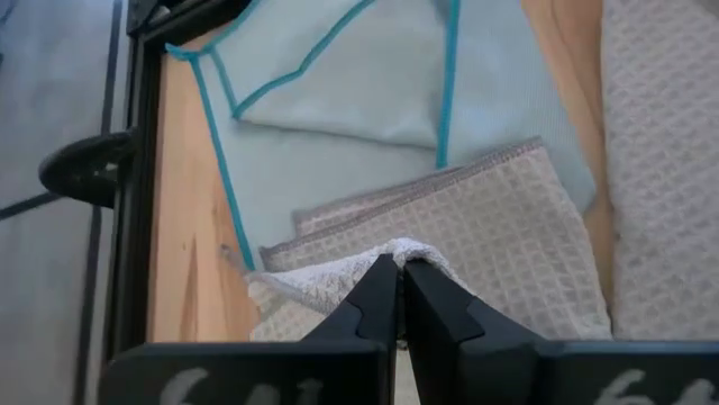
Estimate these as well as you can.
1. Work out how much farther the spot at (x=61, y=111) lies from the camera than the spot at (x=567, y=82) does.
Depth difference is 1.81 metres.
2. How far does the camera sit from the spot at (x=490, y=118)?
I'd estimate 0.21 metres.
3. Estimate the camera's range to the spot at (x=27, y=43).
The depth is 2.37 metres.
